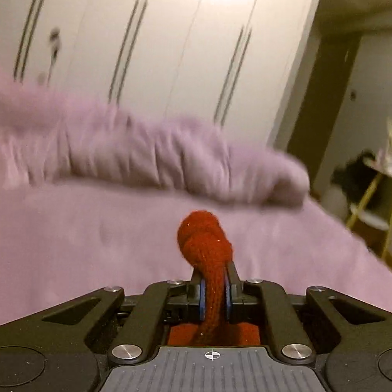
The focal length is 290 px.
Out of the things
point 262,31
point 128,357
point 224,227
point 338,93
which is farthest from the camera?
point 338,93

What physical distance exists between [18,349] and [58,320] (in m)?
0.02

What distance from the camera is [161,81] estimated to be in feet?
6.43

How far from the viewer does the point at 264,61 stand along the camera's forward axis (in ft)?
6.58

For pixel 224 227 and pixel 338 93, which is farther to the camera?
pixel 338 93

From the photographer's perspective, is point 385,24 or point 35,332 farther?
point 385,24

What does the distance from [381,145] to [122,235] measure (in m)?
2.58

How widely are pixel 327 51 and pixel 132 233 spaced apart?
3.87 m

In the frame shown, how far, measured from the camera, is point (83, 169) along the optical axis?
806mm

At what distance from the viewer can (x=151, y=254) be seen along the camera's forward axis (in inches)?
23.01

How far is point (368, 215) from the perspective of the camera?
2080 millimetres

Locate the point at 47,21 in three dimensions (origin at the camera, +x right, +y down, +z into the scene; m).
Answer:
(-1.092, -1.258, 1.616)

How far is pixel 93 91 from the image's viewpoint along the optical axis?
6.232 ft

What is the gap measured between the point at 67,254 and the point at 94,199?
0.27 m

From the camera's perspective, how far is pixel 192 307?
3.92 inches

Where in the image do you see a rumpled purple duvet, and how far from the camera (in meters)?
[95,152], 0.806 meters

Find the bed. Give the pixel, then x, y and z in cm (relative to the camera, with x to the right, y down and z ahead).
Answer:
(18,252), at (-32.6, 10.2, 45.2)

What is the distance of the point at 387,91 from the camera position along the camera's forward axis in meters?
2.24

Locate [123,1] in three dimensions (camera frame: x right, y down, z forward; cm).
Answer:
(-53.4, -137.2, 167.4)
